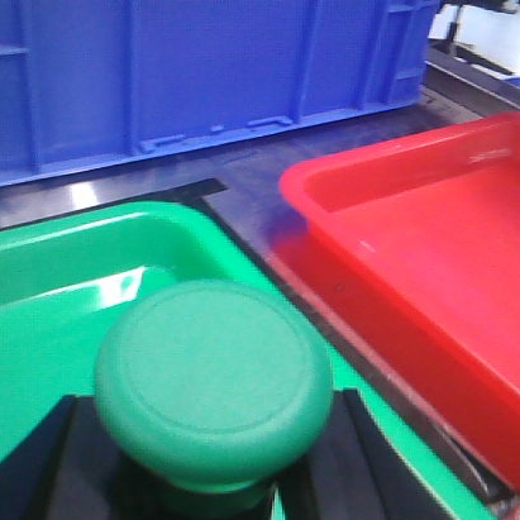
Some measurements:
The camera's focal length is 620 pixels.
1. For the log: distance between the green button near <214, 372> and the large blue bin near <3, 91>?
12.5 in
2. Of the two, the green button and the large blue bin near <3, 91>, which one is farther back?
the large blue bin
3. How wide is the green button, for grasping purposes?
1.3 in
